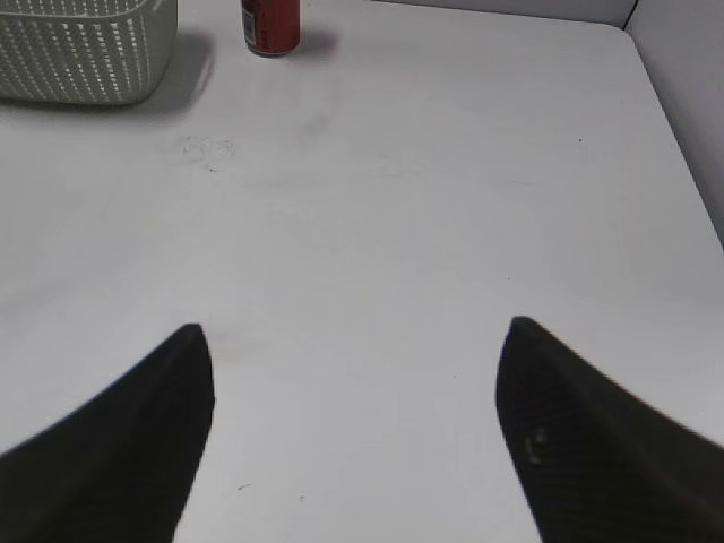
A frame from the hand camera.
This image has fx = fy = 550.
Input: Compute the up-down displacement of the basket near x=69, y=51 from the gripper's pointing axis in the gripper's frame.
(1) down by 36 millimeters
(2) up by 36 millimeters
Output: (2)
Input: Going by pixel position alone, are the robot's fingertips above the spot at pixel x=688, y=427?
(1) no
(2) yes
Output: (2)
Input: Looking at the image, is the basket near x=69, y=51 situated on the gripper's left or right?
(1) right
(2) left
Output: (2)
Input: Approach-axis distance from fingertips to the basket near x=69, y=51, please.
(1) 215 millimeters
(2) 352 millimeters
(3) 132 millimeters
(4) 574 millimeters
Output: (2)
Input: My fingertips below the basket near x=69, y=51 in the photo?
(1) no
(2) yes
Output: (2)
